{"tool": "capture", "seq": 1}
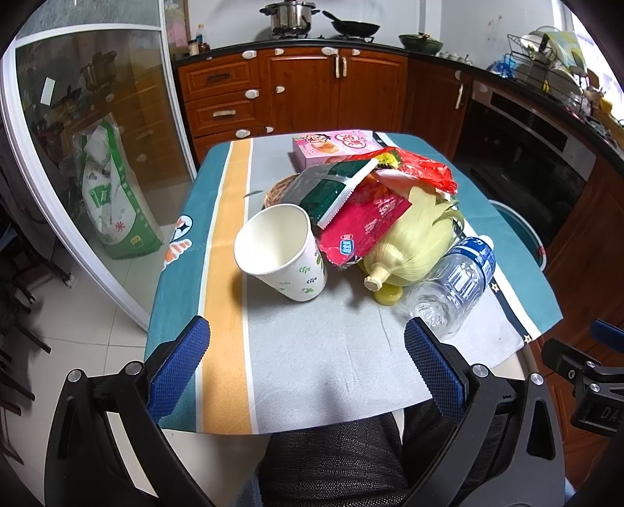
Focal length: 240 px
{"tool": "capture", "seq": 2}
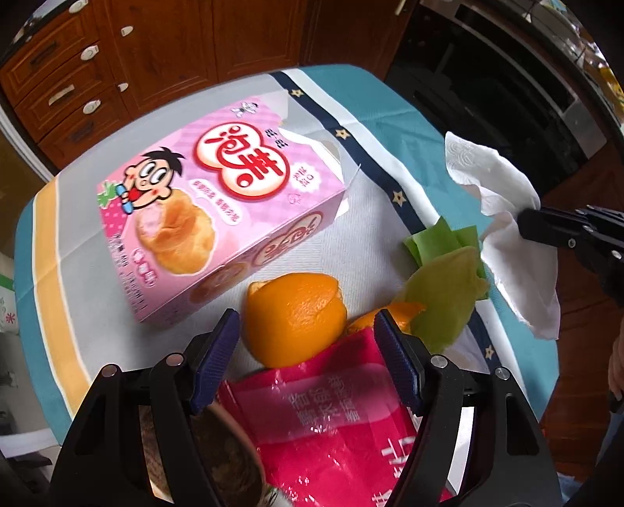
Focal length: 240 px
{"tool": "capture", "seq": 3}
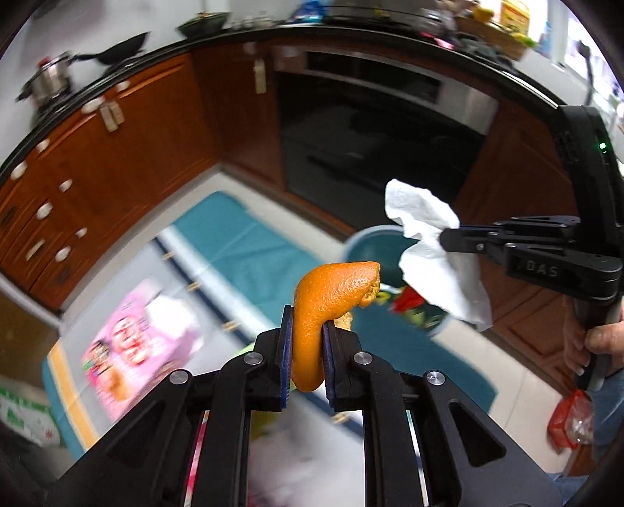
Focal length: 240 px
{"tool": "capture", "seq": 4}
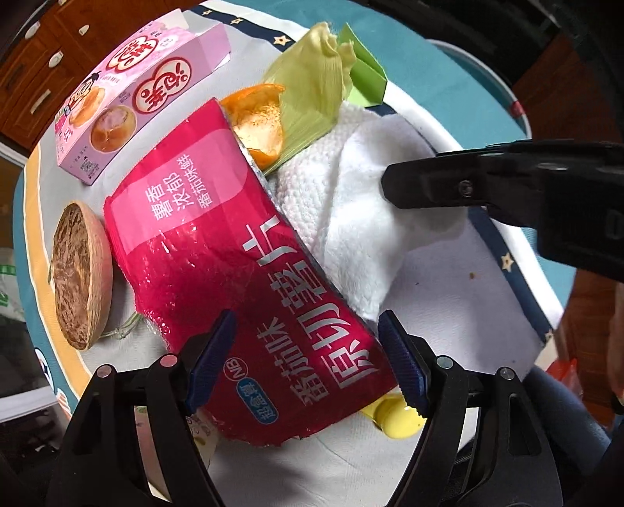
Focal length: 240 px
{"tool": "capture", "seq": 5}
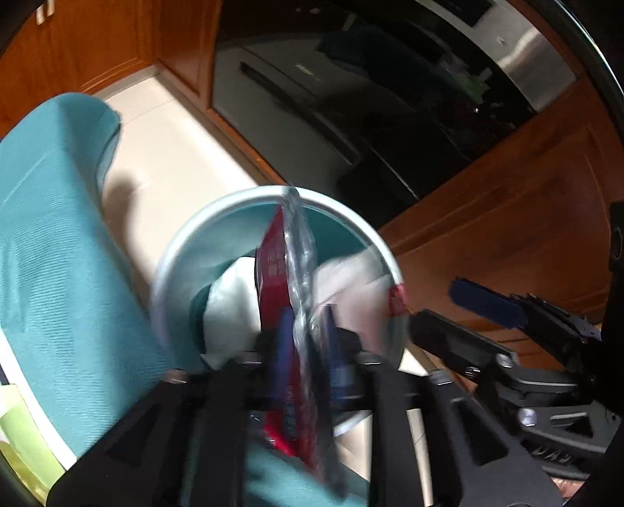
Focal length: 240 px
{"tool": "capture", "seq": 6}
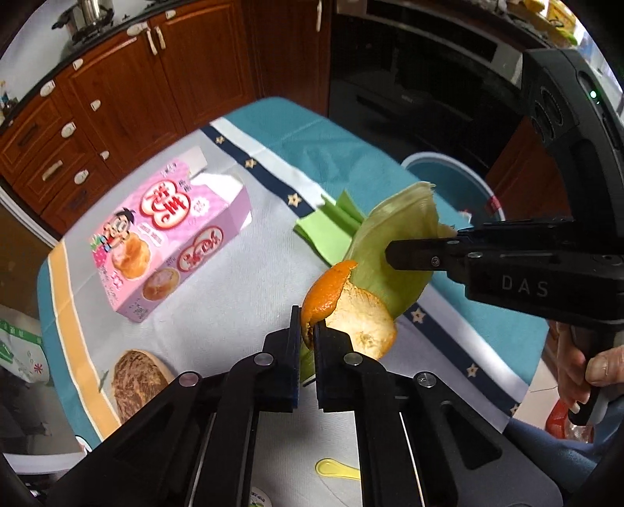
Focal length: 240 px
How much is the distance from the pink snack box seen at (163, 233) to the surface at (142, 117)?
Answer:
That's roughly 37.1 inches.
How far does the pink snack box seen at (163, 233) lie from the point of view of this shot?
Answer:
It's 7.7 inches away.
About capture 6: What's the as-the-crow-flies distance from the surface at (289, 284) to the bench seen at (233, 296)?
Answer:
roughly 2.1 inches
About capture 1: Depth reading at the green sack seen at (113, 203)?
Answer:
Roughly 28.2 inches from the viewpoint.
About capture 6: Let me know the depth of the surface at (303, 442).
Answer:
Around 6.2 inches.
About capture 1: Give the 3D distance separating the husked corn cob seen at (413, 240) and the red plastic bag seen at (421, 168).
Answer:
The distance is about 5.0 inches.
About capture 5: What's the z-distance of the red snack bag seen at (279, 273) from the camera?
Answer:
Somewhere near 5.2 inches.
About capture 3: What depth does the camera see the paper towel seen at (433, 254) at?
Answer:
Depth: 6.6 inches.
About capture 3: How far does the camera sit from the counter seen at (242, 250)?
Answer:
Roughly 14.3 inches from the viewpoint.
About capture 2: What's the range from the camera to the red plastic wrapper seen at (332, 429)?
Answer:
It's roughly 4.6 inches from the lens.
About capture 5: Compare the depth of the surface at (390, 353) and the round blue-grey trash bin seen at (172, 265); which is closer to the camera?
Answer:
The round blue-grey trash bin seen at (172, 265), by the look of it.
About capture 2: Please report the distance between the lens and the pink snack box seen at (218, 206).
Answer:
It's about 5.1 inches away.
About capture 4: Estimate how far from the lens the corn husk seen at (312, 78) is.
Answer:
4.7 inches or so.
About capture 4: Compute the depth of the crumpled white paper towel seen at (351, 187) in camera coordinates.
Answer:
3.7 inches.
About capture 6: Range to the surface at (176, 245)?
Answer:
It's about 7.6 inches away.
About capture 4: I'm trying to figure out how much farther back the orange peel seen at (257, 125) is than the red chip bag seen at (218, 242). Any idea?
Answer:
Looks like 1.1 inches.
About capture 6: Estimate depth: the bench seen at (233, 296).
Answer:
8.6 inches.
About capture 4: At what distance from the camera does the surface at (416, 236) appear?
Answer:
Around 3.7 inches.
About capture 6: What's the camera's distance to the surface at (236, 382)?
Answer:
I'd estimate 2.6 inches.
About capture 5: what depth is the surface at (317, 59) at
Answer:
Approximately 11.5 inches.
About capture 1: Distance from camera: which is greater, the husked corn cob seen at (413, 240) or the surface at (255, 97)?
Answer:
My answer is the surface at (255, 97).
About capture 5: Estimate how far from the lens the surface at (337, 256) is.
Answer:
Approximately 11.0 inches.
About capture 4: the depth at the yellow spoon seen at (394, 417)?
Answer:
Depth: 4.2 inches.
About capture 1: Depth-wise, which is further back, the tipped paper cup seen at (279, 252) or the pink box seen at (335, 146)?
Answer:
The pink box is the more distant one.
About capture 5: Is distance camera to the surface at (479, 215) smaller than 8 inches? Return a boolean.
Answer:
false
